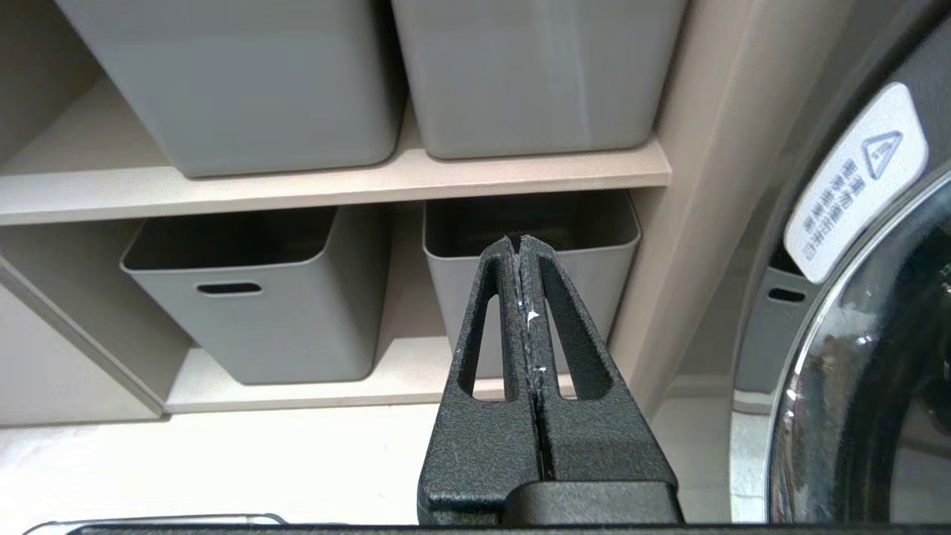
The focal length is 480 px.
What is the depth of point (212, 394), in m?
0.784
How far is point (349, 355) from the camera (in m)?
0.723
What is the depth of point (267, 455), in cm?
75.2
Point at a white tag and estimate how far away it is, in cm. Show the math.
Pixel: (877, 160)
Endpoints: (790, 253), (917, 114)
Apparent size = √((917 − 790)² + (253 − 114)²) = 188 px
True size ≈ 9.0 cm
Distance = focal length × true size / apparent size = 480 × 9.0 / 188 = 23.0 cm
